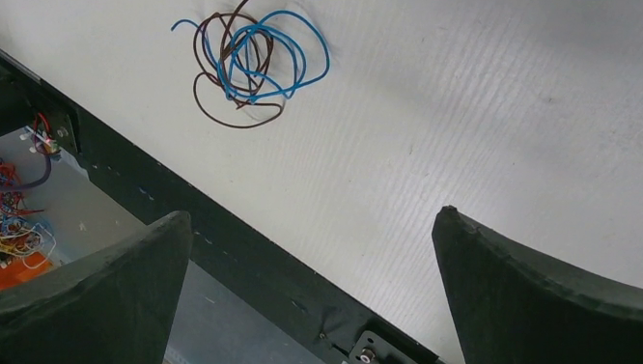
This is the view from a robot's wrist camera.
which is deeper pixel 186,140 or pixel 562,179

pixel 186,140

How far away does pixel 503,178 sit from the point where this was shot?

approx. 23.6 cm

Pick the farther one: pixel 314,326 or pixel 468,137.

pixel 314,326

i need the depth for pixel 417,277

approx. 31.5 cm

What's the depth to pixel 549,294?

approx. 7.7 cm

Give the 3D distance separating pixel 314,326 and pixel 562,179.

approx. 29.6 cm

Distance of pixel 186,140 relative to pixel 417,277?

approx. 23.7 cm

